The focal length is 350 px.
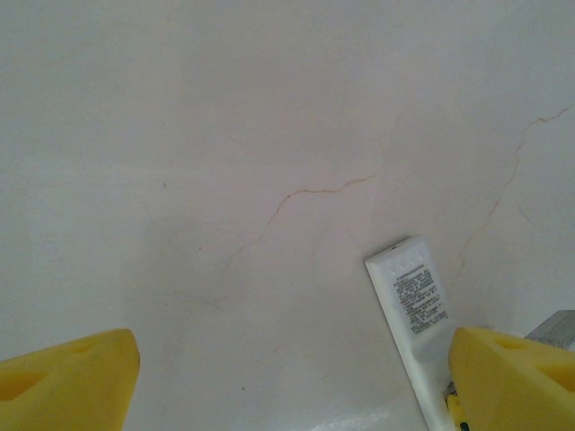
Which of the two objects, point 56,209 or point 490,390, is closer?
point 490,390

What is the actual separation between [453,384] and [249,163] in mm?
216

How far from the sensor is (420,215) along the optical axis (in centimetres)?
27.6

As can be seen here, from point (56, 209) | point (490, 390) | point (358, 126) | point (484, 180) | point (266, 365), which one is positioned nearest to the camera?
point (490, 390)

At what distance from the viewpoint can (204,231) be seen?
0.23m

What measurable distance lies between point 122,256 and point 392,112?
21.7cm

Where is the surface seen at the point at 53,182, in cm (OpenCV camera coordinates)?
(-13.5, -1.9, 20.1)

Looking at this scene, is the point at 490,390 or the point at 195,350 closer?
the point at 490,390

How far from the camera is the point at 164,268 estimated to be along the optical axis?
217mm

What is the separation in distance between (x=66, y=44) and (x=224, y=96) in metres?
0.10

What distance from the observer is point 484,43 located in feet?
1.00

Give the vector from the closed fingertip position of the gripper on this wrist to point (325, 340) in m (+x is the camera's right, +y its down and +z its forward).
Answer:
(0.025, 0.053, 0.153)

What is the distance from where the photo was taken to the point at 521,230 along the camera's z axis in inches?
12.10

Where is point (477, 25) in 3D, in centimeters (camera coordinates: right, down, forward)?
(16.5, -16.5, 30.4)

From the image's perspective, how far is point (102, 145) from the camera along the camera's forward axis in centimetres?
21.0

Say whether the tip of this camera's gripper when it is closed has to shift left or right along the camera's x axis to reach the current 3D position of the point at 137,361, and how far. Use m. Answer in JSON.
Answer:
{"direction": "left", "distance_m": 0.042}

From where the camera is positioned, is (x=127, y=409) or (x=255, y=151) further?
(x=255, y=151)

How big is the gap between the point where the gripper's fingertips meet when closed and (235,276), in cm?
14.1

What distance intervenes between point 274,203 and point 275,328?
84 mm

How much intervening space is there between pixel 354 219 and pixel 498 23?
0.750ft

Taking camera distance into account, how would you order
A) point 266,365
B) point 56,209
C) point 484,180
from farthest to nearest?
point 484,180 > point 266,365 > point 56,209

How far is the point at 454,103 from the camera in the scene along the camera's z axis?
29.2 centimetres

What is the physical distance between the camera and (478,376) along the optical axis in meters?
0.08

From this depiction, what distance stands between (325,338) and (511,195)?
0.21 meters

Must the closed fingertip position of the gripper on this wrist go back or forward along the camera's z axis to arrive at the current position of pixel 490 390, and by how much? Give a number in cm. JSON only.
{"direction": "back", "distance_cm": 1.7}

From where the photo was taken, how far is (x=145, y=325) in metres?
0.21

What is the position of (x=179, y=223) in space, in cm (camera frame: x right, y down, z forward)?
(-6.8, 0.5, 22.1)
